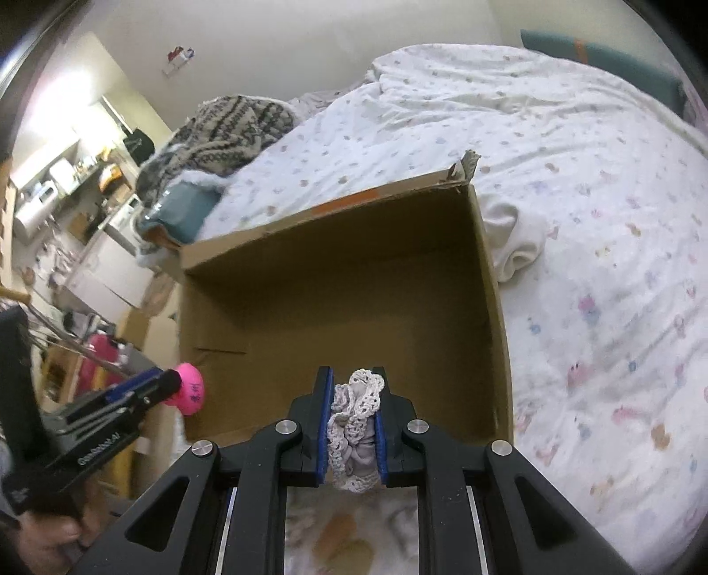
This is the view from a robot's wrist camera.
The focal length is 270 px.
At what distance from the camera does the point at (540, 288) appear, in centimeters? The point at (540, 288) lies at roughly 23.6cm from the camera.
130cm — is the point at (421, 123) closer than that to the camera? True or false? True
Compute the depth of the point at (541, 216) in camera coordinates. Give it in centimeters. The depth of the point at (541, 216) is 22.7cm.
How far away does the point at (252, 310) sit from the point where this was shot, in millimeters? The range from the camera to the point at (252, 310) is 333mm.
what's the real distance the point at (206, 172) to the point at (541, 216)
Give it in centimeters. A string stretched from the point at (206, 172) to the point at (541, 216) would measure 73.5cm.
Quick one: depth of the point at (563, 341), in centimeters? From the lens, the point at (563, 341) is about 20.2cm away.
